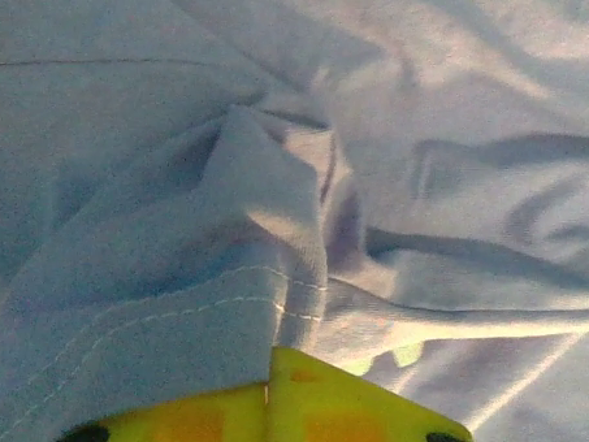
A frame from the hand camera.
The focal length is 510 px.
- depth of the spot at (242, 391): 7.4 cm
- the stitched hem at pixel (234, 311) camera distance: 8.8 cm
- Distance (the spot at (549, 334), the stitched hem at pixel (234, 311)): 11.9 cm
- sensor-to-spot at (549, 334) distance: 16.4 cm
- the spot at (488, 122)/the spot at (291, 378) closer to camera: The spot at (291, 378)
